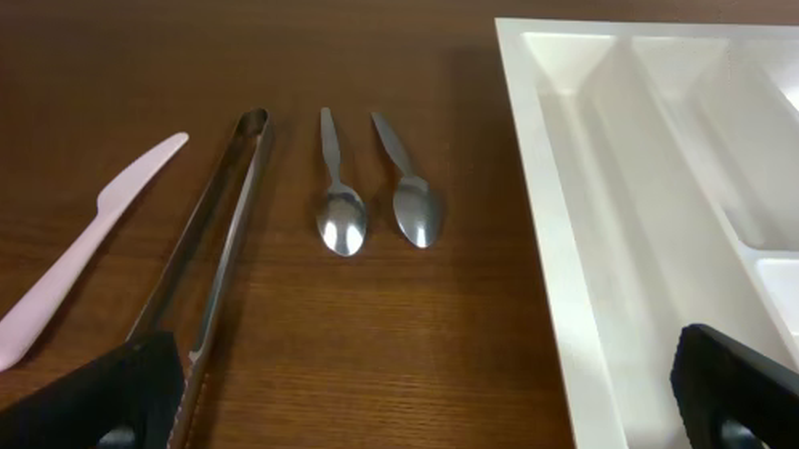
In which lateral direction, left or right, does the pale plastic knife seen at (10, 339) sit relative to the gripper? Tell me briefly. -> Left, no doubt.
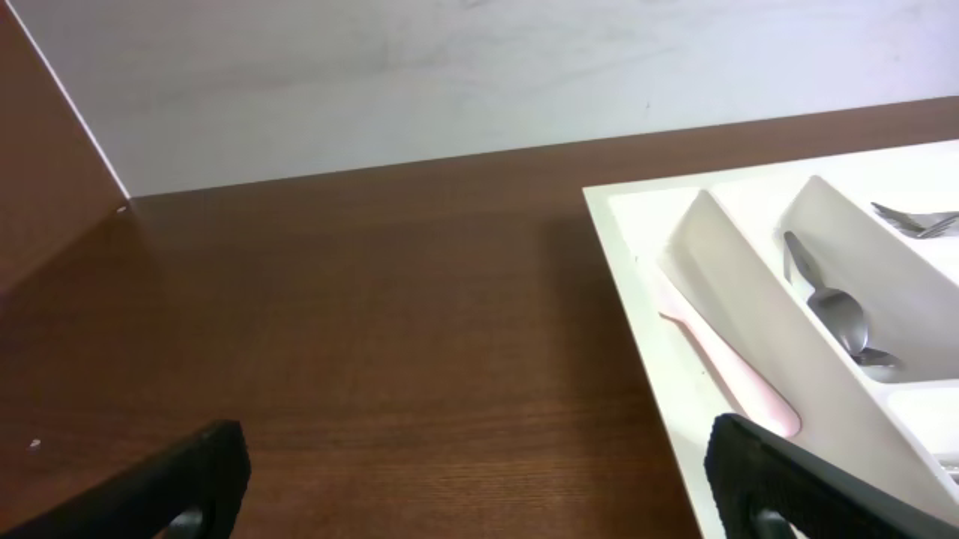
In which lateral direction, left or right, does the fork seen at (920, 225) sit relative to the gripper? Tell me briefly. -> Right, no doubt.
